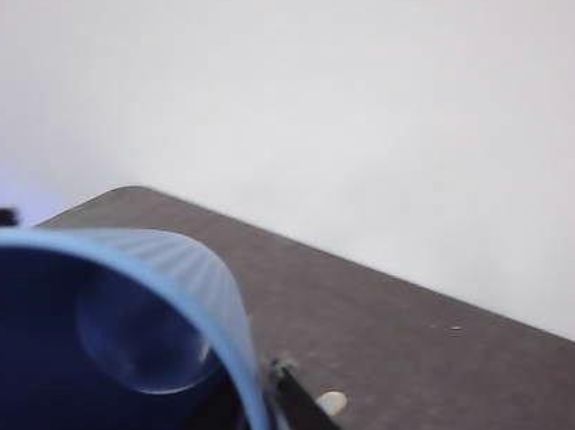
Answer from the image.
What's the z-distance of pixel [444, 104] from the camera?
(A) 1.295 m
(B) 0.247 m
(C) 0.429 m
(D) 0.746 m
D
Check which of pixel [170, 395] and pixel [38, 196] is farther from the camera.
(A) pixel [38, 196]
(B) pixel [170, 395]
A
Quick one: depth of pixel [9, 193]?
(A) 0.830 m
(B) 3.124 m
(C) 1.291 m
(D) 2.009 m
C
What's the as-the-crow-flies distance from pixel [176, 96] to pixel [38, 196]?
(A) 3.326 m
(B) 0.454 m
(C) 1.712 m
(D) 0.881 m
B
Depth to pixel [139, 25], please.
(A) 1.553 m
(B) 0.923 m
B
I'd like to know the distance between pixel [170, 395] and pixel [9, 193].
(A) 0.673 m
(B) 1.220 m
B
